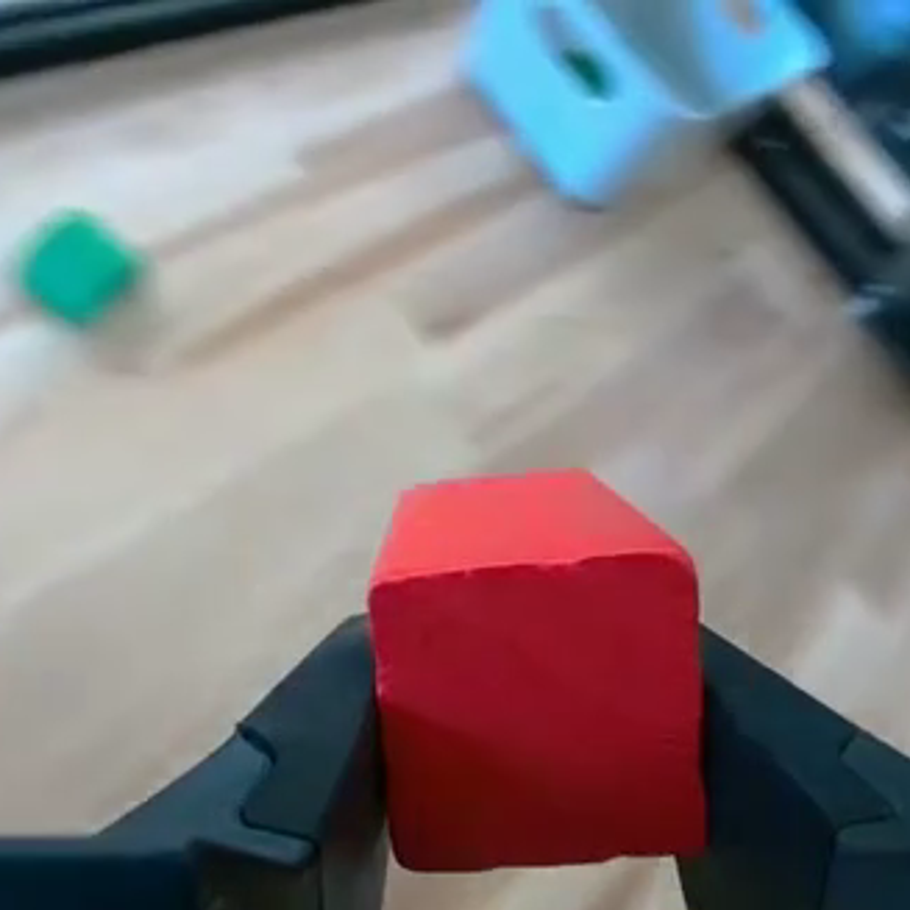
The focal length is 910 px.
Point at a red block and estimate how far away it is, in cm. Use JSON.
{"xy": [538, 694], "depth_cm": 8.1}
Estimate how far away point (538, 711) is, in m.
0.081
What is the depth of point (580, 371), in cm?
45.3
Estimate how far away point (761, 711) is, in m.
0.080
